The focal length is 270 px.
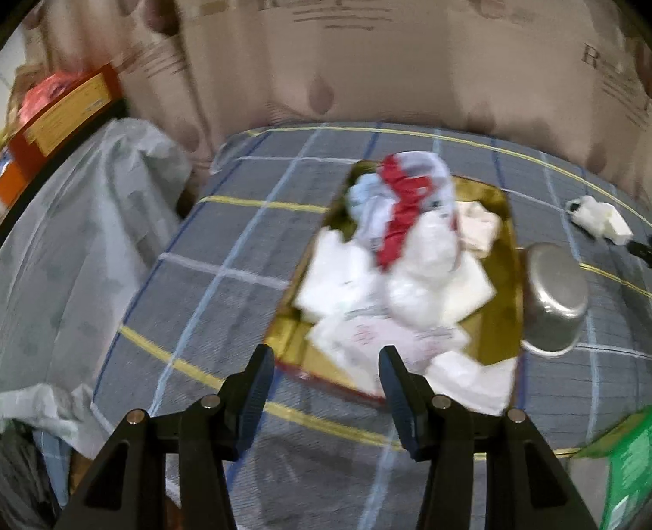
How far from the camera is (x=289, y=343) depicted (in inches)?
8.17

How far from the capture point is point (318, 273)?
0.215 meters

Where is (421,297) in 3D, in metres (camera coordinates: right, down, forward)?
(0.066, 0.022, 0.173)

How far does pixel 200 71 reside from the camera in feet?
1.093

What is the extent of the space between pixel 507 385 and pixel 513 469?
119 millimetres

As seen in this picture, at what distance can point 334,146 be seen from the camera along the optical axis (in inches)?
15.83

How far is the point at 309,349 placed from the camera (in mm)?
211

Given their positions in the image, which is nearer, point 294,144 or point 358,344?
point 358,344

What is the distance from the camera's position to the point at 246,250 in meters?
0.288

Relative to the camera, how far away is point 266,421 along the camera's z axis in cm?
17.7

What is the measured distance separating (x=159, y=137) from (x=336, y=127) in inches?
19.81

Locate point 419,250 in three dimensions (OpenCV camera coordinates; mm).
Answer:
(61, -10, 166)

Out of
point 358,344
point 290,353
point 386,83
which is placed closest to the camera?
point 358,344

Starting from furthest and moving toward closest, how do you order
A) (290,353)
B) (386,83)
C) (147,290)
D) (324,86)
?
(324,86)
(386,83)
(147,290)
(290,353)

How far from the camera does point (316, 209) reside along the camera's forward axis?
317 millimetres

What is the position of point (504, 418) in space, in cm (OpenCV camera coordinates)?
(5.8, 4.8, 6.0)

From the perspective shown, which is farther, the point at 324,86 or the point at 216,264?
the point at 324,86

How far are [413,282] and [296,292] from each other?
0.290 feet

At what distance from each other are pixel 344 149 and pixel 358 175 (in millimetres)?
134

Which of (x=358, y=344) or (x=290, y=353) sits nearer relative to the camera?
(x=358, y=344)

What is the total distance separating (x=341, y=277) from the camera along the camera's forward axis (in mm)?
219

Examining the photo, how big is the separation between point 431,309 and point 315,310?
87 millimetres

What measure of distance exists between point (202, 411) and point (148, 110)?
77.2 centimetres
